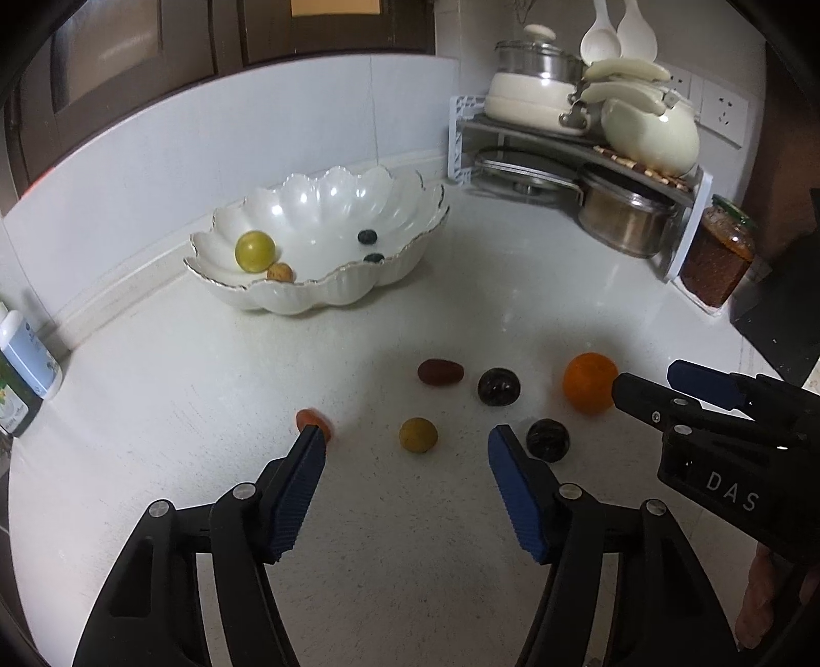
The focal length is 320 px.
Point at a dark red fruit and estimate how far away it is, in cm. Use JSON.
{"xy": [439, 371], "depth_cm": 21.8}
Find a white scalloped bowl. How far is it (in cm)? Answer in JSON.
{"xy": [328, 288], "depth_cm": 22.3}
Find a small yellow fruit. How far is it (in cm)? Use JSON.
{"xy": [417, 435], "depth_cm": 18.2}
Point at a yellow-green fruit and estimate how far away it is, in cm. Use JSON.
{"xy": [255, 250], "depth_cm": 29.8}
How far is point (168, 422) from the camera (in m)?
0.203
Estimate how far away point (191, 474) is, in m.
0.175
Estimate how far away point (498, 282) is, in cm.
30.6
